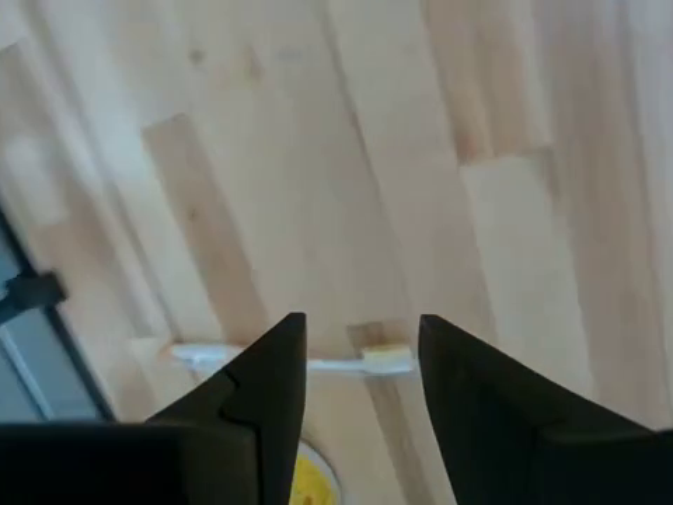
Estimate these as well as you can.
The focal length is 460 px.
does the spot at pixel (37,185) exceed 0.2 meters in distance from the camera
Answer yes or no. yes
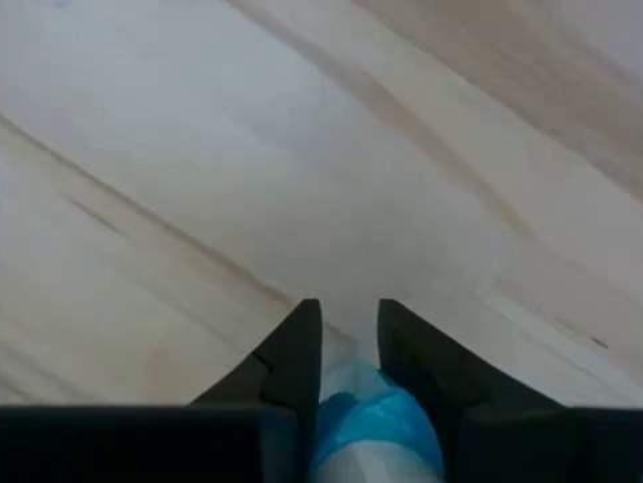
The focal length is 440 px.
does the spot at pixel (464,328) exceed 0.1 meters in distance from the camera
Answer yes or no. yes
